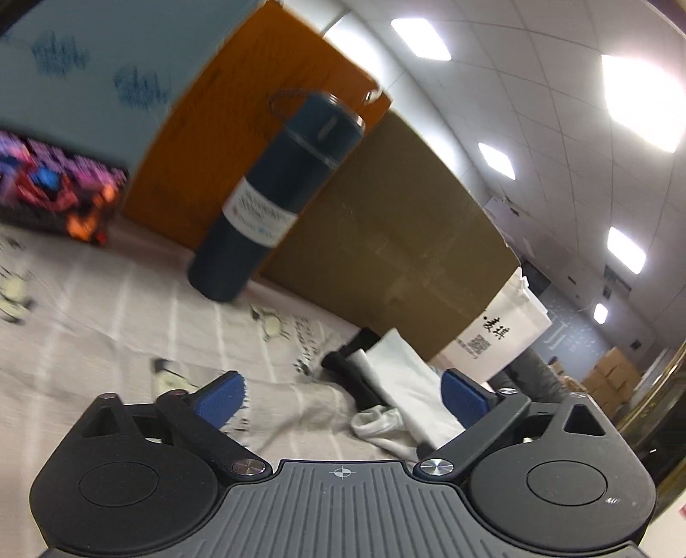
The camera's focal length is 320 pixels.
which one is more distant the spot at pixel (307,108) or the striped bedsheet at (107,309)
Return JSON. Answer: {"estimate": "spot at pixel (307,108)"}
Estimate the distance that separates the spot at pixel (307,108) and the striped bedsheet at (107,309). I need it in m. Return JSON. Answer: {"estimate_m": 0.22}
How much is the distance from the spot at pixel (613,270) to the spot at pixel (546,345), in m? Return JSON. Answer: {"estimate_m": 2.38}
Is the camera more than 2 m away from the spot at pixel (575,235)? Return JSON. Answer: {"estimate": true}
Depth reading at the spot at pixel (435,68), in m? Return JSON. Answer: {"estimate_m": 2.99}
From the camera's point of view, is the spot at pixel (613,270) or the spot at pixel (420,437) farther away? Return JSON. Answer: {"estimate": "spot at pixel (613,270)"}
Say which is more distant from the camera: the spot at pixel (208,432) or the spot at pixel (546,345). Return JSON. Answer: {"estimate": "spot at pixel (546,345)"}
